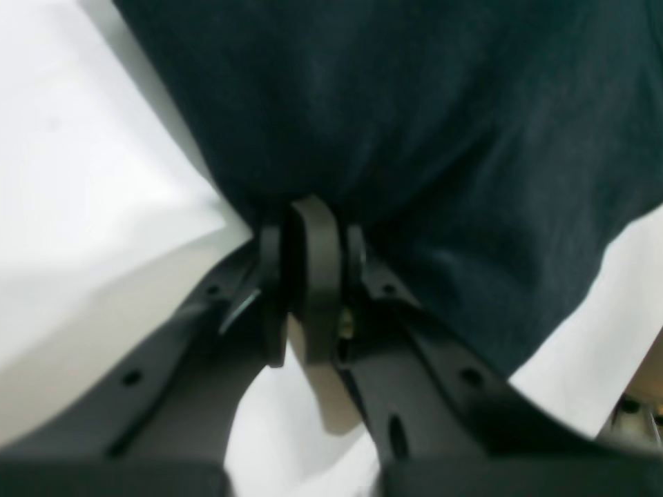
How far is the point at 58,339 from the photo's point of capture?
0.091 meters

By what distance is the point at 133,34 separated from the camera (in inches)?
3.83

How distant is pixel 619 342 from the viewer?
0.710 feet

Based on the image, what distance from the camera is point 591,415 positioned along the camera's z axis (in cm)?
20.2

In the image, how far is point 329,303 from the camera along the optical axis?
9.4 cm

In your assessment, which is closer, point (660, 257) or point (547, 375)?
point (547, 375)

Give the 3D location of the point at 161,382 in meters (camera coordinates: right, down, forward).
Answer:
(-0.028, 0.022, 0.059)

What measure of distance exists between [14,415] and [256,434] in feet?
0.207

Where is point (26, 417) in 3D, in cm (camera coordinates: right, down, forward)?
(-7.6, 4.2, 8.7)

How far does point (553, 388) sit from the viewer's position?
0.184m

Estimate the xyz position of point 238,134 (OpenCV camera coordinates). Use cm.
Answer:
(-2.7, -3.3, 10.6)

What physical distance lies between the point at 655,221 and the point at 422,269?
0.691ft

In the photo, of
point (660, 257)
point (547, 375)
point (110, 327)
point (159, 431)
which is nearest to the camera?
point (159, 431)

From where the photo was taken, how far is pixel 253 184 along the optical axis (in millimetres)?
111

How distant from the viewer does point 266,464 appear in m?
0.115

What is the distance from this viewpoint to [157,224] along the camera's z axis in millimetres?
102

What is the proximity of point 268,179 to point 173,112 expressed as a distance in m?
0.032

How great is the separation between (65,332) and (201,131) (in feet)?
0.211

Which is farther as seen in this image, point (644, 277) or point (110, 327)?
point (644, 277)

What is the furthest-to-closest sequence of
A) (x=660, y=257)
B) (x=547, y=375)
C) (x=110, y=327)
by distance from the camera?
(x=660, y=257)
(x=547, y=375)
(x=110, y=327)

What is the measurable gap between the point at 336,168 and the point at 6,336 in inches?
3.85

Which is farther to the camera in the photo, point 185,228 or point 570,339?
point 570,339
